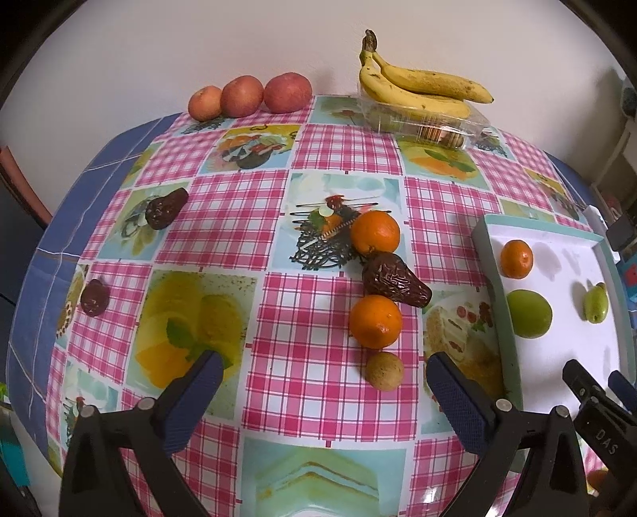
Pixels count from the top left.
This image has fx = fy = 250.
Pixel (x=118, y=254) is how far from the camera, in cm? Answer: The depth is 21.5 cm.
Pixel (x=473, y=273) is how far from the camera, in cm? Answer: The depth is 19.6 cm.
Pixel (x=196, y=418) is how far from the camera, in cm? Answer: The depth is 7.2 cm.
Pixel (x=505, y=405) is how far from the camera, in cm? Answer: The depth is 5.9 cm.
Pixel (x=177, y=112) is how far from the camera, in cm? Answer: The depth is 39.0 cm.
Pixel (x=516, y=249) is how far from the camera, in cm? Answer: The depth is 17.0 cm.
